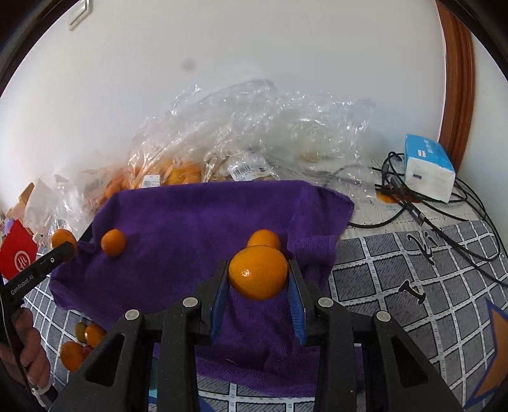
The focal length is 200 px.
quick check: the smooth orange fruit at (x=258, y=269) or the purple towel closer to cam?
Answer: the smooth orange fruit
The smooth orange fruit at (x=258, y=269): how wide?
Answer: about 31 mm
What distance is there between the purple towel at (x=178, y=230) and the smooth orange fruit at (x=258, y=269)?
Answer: about 176 mm
